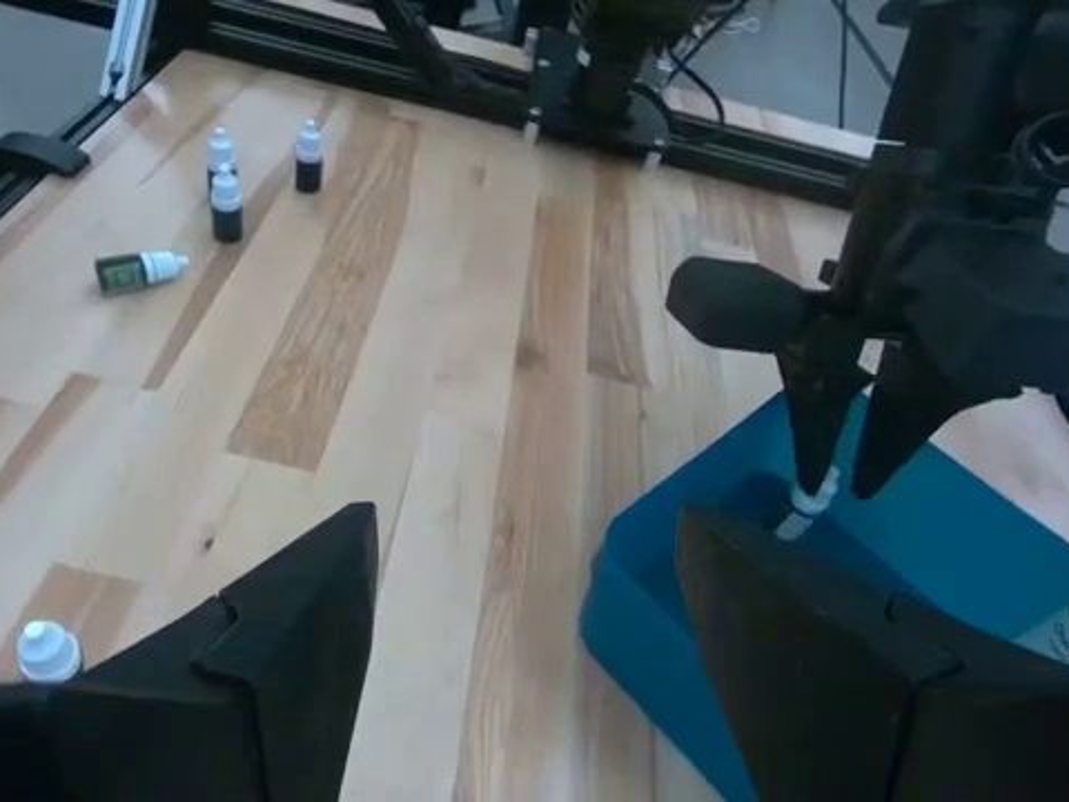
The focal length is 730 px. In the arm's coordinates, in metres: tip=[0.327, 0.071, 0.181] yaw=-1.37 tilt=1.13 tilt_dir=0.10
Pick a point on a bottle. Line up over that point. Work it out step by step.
Bottle: pixel (132, 270)
Going straight down, the gripper lands: below the image
Error right in the image ≈ -0.158 m
Error up in the image ≈ 0.266 m
Image right, in the arm's axes = (cos(yaw), sin(yaw)) = (cos(-1.37), sin(-1.37)) = (0.199, -0.980)
Image up, in the arm's axes = (-sin(yaw), cos(yaw)) = (0.980, 0.199)
Move = error right × image right + error up × image up = -0.158 × (0.199, -0.980) + 0.266 × (0.980, 0.199) = (0.229, 0.208) m
Target = tip + move = (0.327, 0.071) + (0.229, 0.208) = (0.556, 0.279) m
Length of the move = √(0.229² + 0.208²) = 0.309 m
Lined up before the move (within 0.02 m)? 0.309 ≥ 0.02, so no
